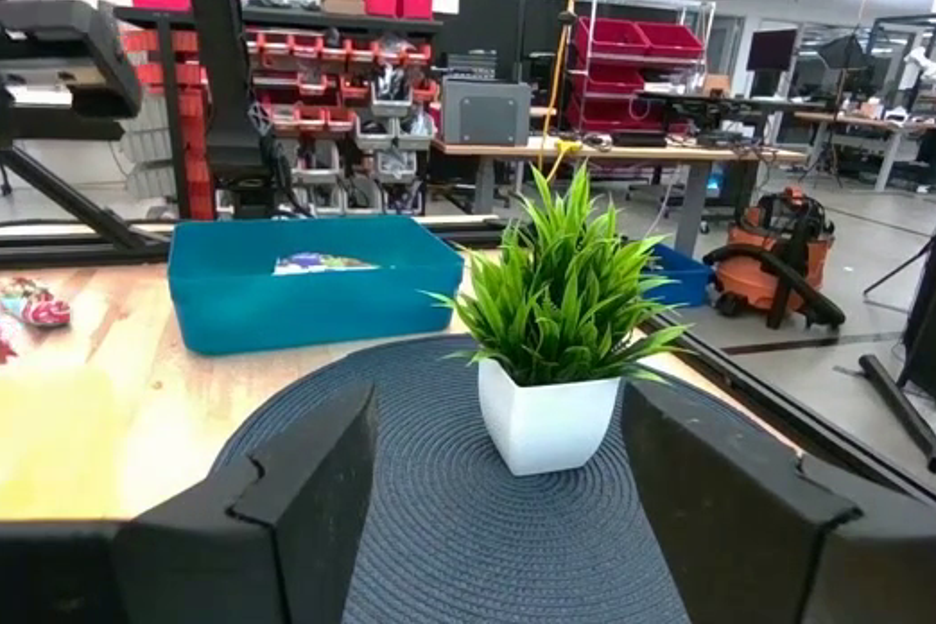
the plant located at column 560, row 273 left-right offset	right by 2.0 inches
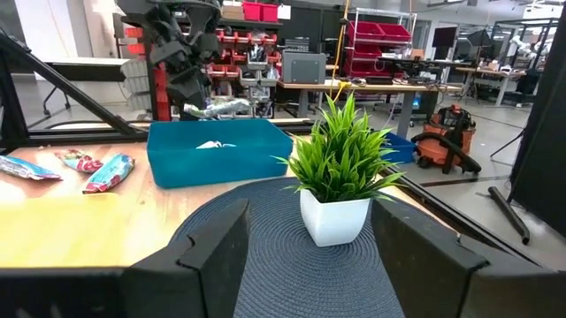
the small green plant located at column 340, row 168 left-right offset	right by 2.0 inches
